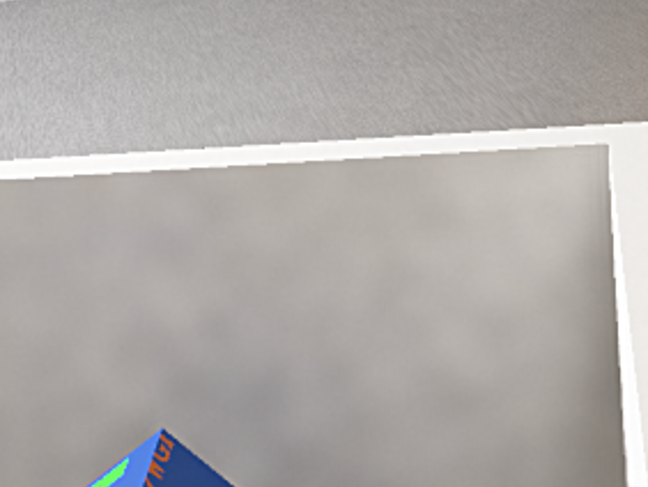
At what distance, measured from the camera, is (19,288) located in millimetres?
417

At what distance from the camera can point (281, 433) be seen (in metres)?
0.426

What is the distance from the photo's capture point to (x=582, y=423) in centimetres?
41.4

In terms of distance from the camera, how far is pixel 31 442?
43.5cm

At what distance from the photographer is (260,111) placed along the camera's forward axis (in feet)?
3.688

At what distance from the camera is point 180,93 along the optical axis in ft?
3.875

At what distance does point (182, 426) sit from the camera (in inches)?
16.86
